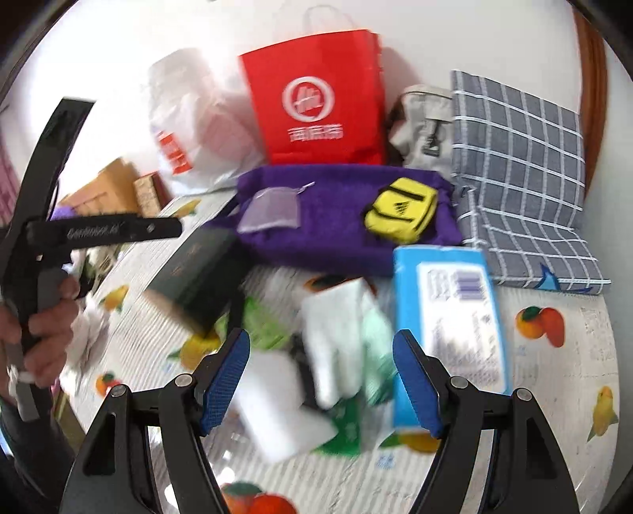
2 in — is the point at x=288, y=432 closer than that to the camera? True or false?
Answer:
false
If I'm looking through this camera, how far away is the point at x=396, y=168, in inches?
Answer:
roughly 14.4 in
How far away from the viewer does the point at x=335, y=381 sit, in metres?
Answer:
roughly 0.164 m
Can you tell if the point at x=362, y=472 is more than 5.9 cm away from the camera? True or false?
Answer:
true
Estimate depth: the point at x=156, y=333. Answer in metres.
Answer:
roughly 0.262 m
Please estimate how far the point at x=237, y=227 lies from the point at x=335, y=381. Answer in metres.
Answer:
roughly 0.279 m
